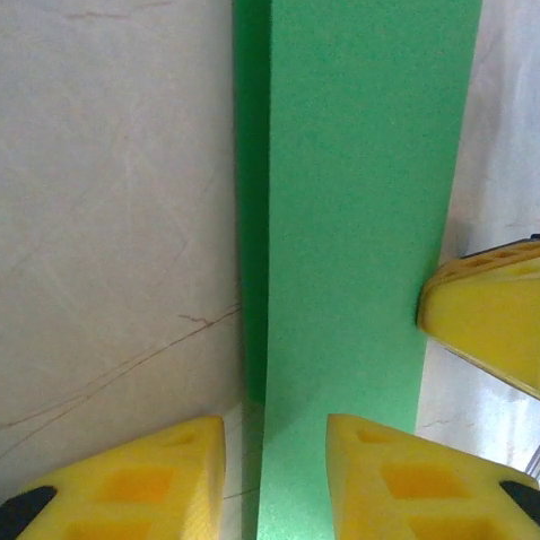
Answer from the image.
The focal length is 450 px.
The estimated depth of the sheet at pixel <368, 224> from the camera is 4.5 inches.
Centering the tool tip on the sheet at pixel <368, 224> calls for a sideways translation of 1.0 inches right.
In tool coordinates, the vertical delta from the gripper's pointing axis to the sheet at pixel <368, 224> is 1.3 inches up.
